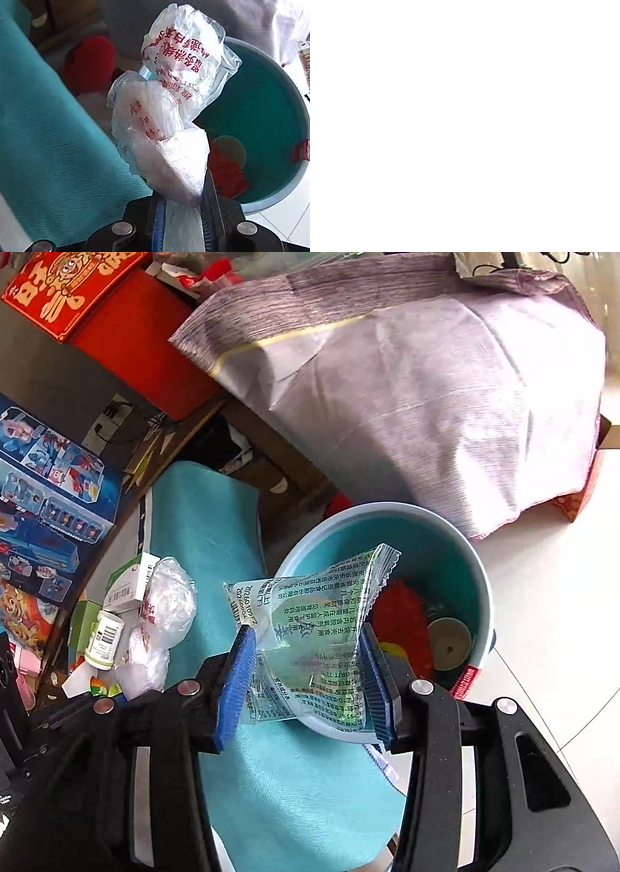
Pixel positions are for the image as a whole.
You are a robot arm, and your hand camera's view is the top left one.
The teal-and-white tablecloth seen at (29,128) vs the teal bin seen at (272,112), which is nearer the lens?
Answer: teal-and-white tablecloth
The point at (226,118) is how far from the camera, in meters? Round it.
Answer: 0.45
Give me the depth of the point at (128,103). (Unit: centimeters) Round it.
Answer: 12
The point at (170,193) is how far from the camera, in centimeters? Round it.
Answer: 10
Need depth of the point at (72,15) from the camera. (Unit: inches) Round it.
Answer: 24
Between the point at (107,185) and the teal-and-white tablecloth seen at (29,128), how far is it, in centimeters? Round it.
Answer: 8
